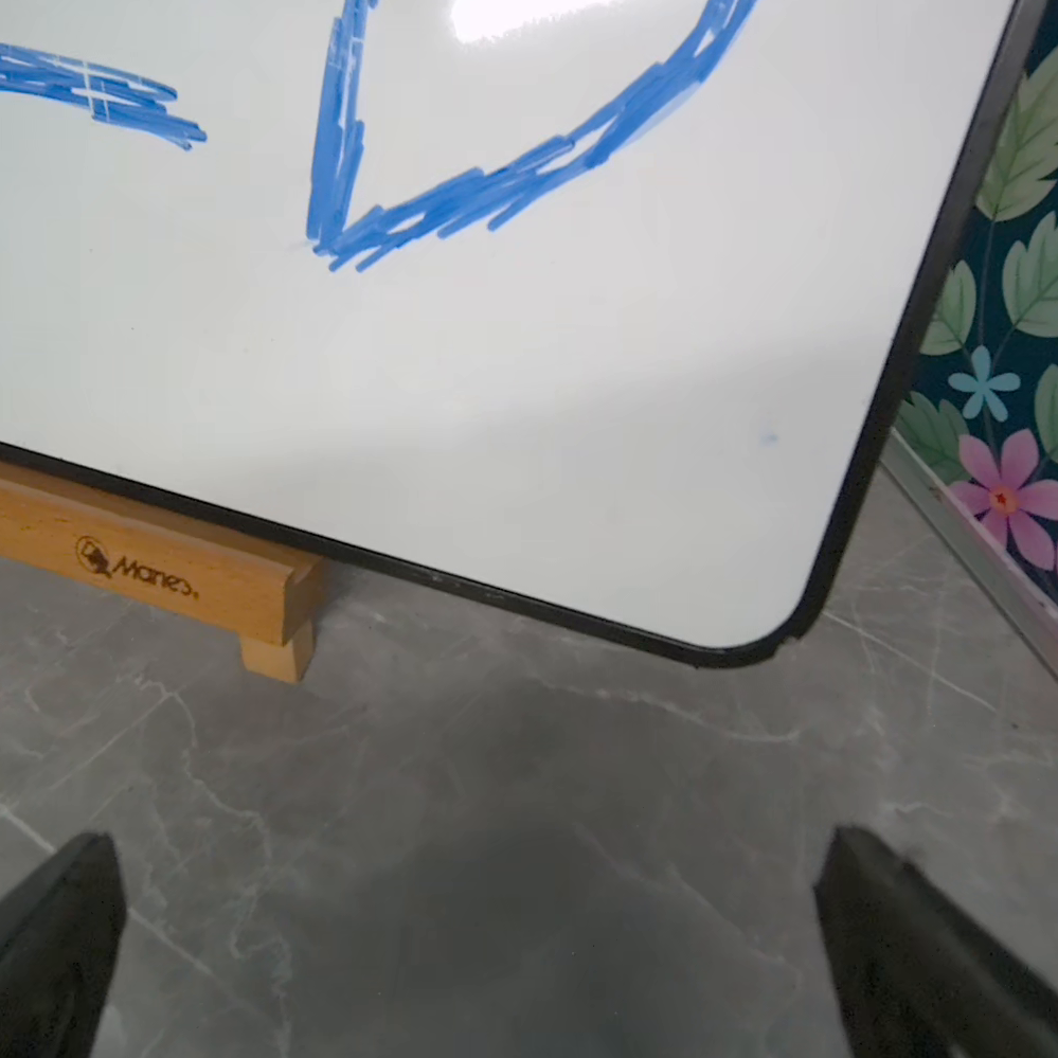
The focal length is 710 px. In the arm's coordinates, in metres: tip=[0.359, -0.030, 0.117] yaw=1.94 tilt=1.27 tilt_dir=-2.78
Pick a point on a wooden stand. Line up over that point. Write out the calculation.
Wooden stand: at (18, 507)
Spot straight below the gripper: (452, 1040)
Gap right in the picture ≈ -0.122 m
Gap up in the picture ≈ 0.102 m
Picture right, in the arm's axes = (cos(yaw), sin(yaw)) = (cos(1.94), sin(1.94)) = (-0.361, 0.933)
Picture up, in the arm's axes = (-sin(yaw), cos(yaw)) = (-0.933, -0.361)
Move = gap right * picture right + gap up * picture up = -0.122 * (-0.361, 0.933) + 0.102 * (-0.933, -0.361) = (-0.051, -0.151) m
Target = tip + move = (0.359, -0.030) + (-0.051, -0.151) = (0.308, -0.181) m
Length of the move = sqrt((-0.051)^2 + (-0.151)^2) = 0.159 m
Lined up before the move (within 0.02 m)? 0.159 >= 0.02, so no
